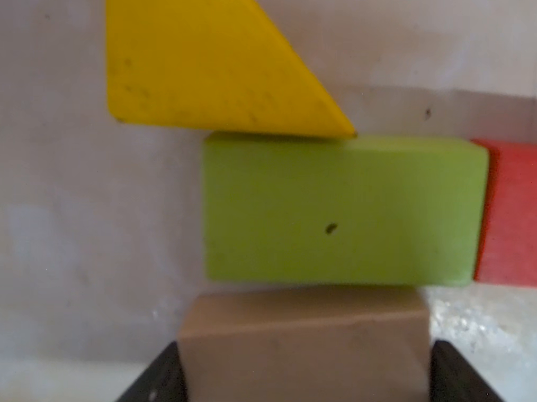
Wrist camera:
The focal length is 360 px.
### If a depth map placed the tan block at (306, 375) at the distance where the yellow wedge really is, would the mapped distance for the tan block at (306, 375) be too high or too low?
too low

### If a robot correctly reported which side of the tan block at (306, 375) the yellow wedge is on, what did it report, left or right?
left

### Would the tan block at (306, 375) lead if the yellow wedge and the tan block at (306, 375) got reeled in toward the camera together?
no

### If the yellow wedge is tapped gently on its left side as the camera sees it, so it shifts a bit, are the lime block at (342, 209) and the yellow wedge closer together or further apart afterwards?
closer together

